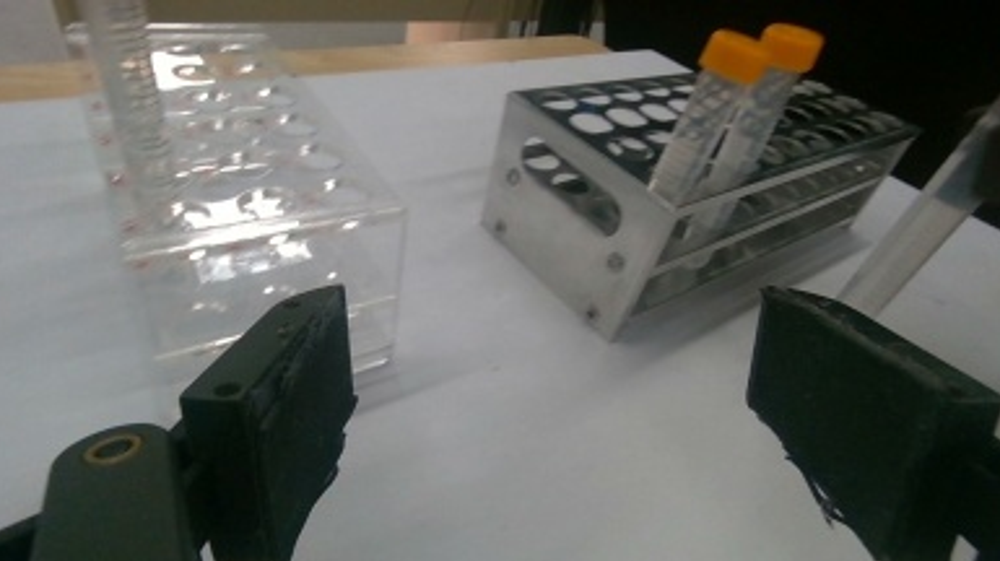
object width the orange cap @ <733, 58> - 0.020 metres
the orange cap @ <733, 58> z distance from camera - 0.187 metres
